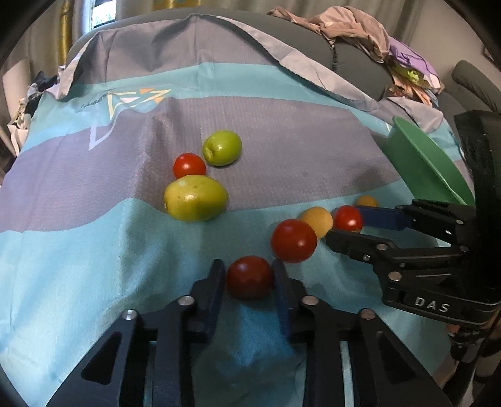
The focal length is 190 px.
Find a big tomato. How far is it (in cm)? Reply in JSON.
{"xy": [293, 240], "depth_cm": 12.2}
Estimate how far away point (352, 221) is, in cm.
14.3
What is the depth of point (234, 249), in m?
0.135
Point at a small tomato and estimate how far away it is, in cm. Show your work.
Pixel: (189, 165)
Endpoints: (172, 167), (205, 162)
Size in pixels = sqrt((205 - 172)^2 + (167 - 162)^2) = 33 px
Real size: about 2.8 cm
Distance = focal length * real size / size in pixels = 190 * 2.8 / 33 = 16.1 cm
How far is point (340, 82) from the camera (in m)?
0.370
